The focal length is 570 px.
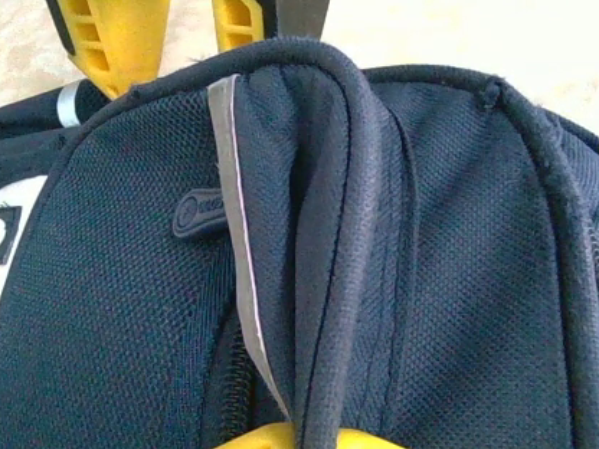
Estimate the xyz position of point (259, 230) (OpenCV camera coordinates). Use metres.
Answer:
(-0.007, 0.001, 0.102)

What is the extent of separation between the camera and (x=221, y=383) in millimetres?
108

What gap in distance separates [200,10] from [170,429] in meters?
0.409

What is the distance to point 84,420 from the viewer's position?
0.375 feet

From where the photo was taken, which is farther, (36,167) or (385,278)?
(36,167)

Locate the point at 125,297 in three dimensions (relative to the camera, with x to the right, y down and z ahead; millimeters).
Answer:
(-37, 15, 120)

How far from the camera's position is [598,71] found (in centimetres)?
34.8

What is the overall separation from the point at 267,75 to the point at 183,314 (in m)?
0.051

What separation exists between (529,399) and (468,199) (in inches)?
1.49

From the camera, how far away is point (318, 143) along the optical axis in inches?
3.97

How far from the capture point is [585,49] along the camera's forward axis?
360 millimetres

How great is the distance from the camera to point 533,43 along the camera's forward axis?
37.0cm

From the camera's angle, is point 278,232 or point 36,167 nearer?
point 278,232

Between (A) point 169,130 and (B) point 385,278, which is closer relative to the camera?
(B) point 385,278

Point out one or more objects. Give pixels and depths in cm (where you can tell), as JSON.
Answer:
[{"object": "backpack", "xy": [462, 277], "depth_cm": 10.1}, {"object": "smooth grey tape edging", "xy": [235, 219]}]

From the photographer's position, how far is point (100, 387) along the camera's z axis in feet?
0.377

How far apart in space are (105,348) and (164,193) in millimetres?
36

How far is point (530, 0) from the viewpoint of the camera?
39.5 centimetres
